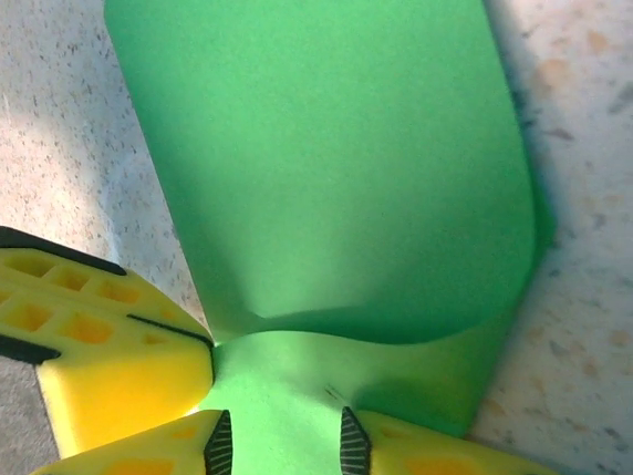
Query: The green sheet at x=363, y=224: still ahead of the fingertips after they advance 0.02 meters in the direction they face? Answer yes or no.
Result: No.
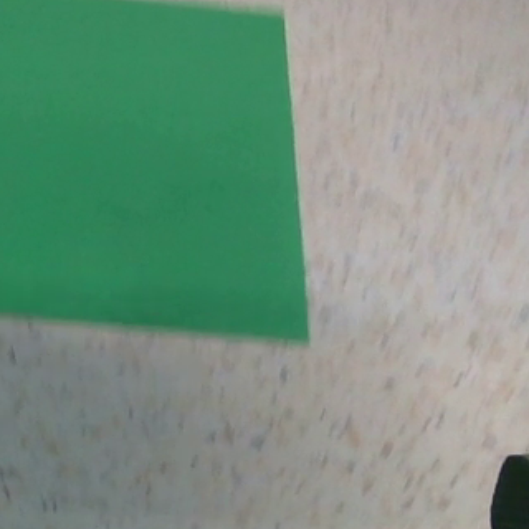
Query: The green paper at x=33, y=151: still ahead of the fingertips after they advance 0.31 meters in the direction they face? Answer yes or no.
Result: No.
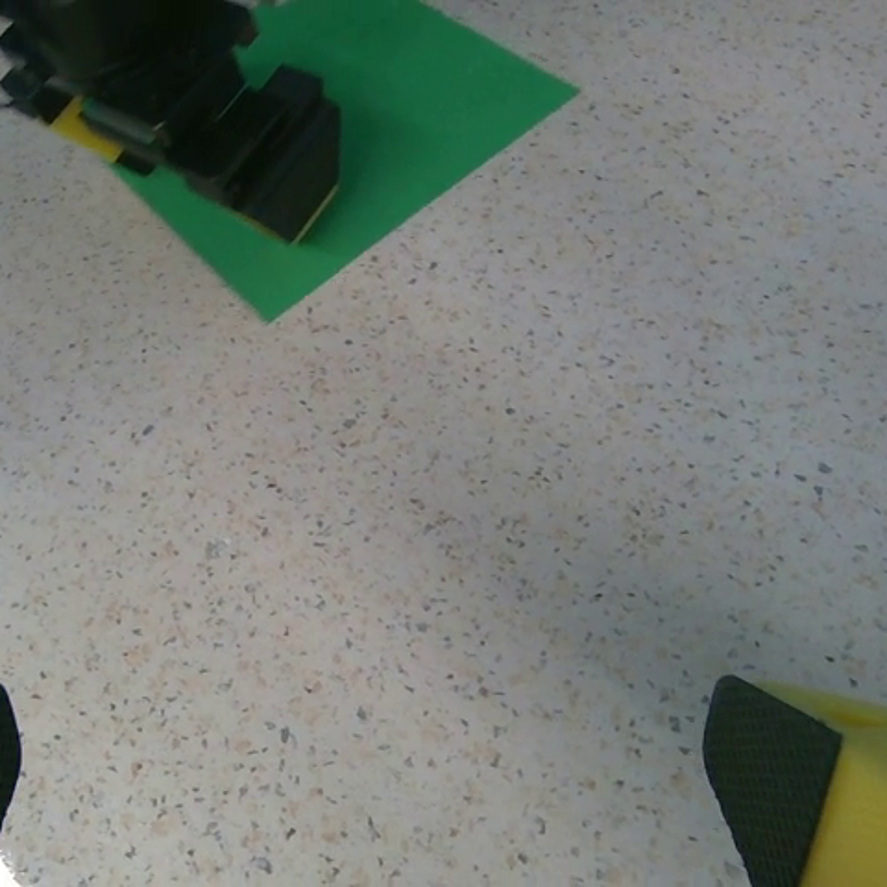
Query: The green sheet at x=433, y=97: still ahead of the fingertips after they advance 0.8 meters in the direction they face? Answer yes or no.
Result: No.
